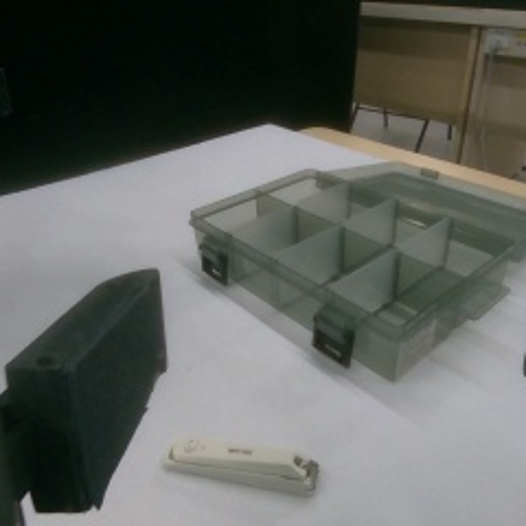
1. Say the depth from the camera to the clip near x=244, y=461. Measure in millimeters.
206
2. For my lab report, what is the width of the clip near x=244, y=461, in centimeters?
1.6
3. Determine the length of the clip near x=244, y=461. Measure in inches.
2.7
